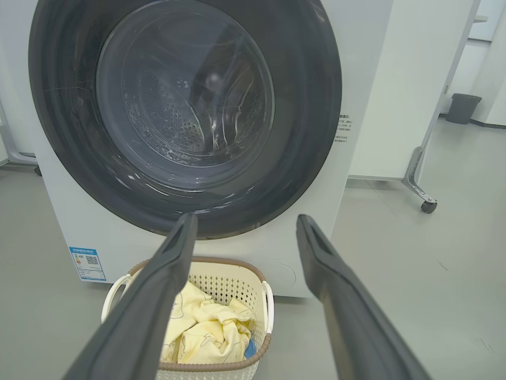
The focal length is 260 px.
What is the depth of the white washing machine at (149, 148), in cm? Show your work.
Actual size ≈ 57.0 cm
Edge pixels: (34, 148), (353, 148)
Size in the image = 353 - 34 = 319 px
Distance from the camera = focal length × actual size / size in the image = 260 × 57.0 / 319 = 46.5 cm
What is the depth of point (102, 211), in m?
0.525
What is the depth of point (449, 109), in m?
3.006
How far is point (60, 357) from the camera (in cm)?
49.8
